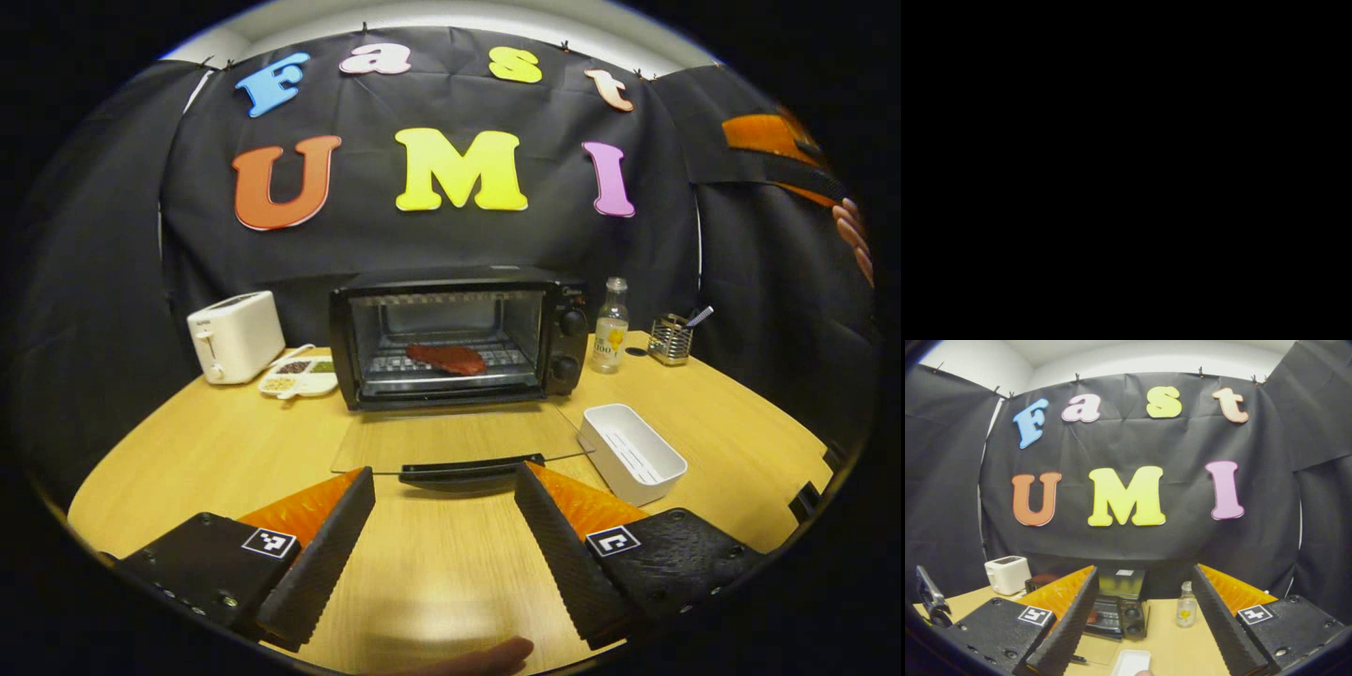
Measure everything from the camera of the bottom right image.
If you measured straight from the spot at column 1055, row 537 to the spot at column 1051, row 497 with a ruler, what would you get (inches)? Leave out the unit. 8.8
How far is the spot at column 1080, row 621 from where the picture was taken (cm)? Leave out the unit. 9.2
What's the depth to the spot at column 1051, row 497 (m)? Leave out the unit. 0.887
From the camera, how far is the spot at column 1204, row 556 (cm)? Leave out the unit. 78.6
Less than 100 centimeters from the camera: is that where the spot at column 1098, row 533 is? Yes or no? yes
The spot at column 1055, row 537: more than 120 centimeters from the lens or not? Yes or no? no
